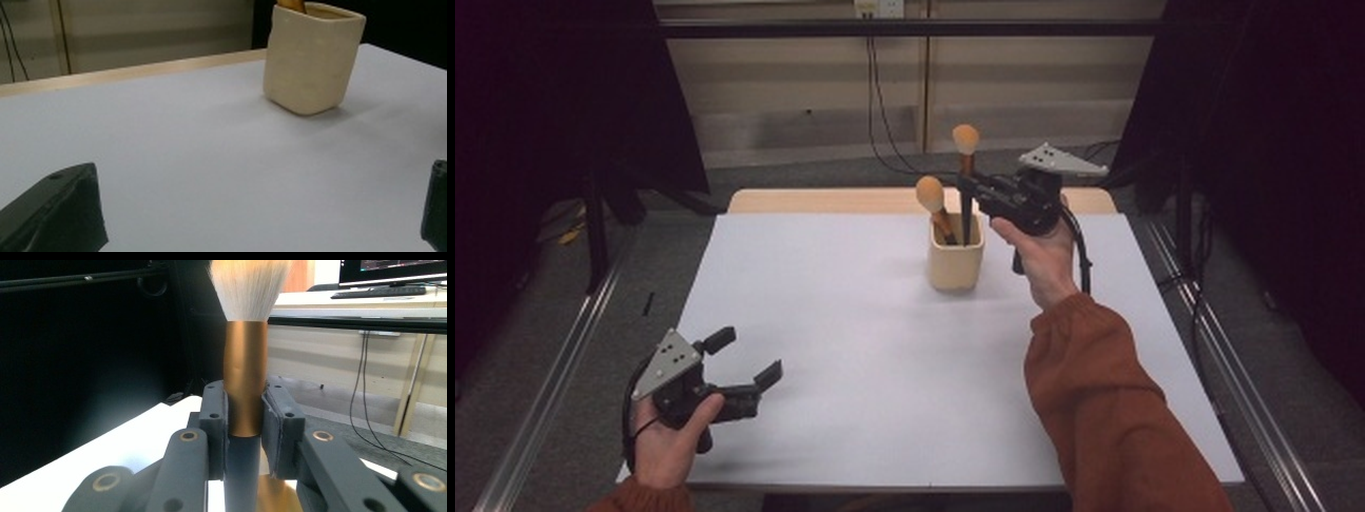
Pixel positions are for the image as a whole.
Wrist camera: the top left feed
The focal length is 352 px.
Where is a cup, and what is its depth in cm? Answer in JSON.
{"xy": [310, 58], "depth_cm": 36.2}
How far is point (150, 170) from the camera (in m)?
0.293
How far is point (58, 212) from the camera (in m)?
0.072
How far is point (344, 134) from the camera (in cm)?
37.7
